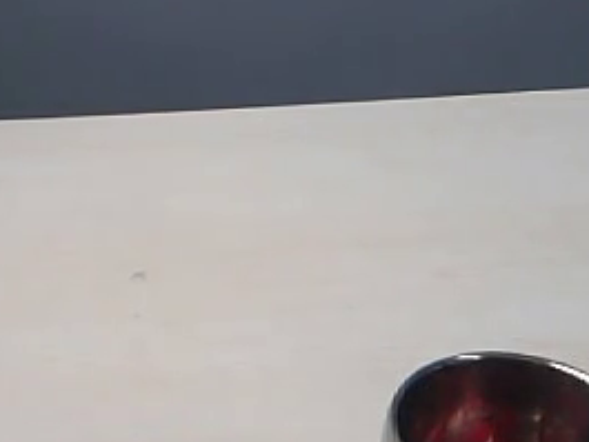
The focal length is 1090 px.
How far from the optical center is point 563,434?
1.209ft

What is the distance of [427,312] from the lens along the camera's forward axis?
520 mm

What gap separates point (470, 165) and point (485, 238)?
87mm

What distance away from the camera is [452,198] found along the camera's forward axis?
2.042 ft

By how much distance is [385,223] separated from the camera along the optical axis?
23.44 inches

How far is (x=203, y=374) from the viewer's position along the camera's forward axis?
472 millimetres

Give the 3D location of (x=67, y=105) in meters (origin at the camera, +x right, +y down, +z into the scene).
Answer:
(-0.214, -0.110, 1.024)

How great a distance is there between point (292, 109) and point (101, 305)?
25.5 cm

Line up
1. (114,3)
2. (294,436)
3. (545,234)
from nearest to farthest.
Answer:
(294,436), (545,234), (114,3)

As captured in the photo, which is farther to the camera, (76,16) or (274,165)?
(76,16)

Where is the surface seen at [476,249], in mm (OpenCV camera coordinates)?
(92, 15, 574)

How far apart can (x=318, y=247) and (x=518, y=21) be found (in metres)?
0.525

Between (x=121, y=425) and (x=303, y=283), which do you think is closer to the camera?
(x=121, y=425)

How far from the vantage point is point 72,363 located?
479 mm

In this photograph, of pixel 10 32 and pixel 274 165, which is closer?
pixel 274 165

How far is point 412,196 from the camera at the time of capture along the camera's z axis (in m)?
0.624

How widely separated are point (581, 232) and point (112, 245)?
0.799 feet

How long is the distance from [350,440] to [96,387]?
4.40 inches

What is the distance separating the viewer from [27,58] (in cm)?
99.6

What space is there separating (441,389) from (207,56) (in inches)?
27.08

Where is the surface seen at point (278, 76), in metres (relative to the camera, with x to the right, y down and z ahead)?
(-0.015, -0.133, 1.029)

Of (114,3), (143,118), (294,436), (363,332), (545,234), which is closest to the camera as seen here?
(294,436)

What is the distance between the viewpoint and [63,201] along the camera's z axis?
61.7cm
